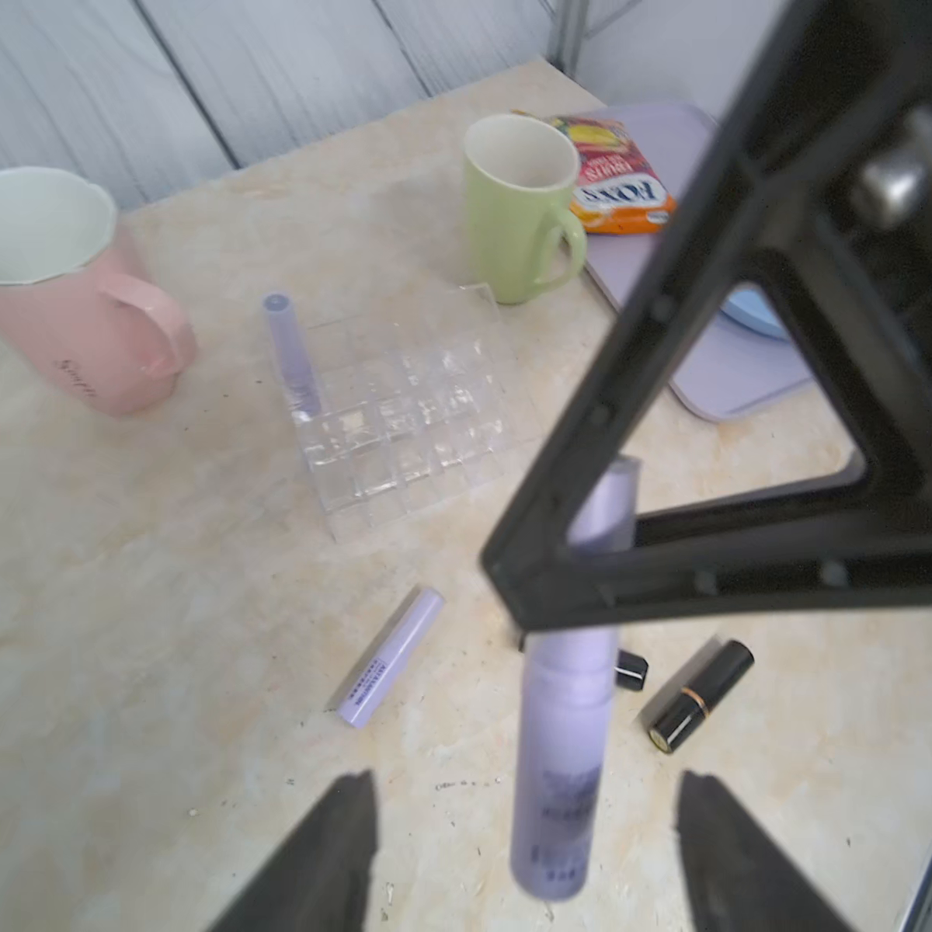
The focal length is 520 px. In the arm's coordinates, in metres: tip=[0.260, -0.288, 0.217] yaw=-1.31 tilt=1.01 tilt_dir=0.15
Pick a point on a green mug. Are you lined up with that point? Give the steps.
Green mug: pixel (521, 163)
Spot straight below the gripper: (445, 812)
Error right in the image ≈ 0.028 m
Error up in the image ≈ 0.392 m
Image right, in the arm's axes = (cos(yaw), sin(yaw)) = (cos(-1.31), sin(-1.31)) = (0.258, -0.966)
Image up, in the arm's axes = (-sin(yaw), cos(yaw)) = (0.966, 0.258)
Move = error right × image right + error up × image up = 0.028 × (0.258, -0.966) + 0.392 × (0.966, 0.258) = (0.386, 0.074) m
Target = tip + move = (0.260, -0.288) + (0.386, 0.074) = (0.646, -0.214) m
Length of the move = √(0.386² + 0.074²) = 0.393 m
Lined up (within 0.02 m)? 0.393 ≥ 0.02, so no
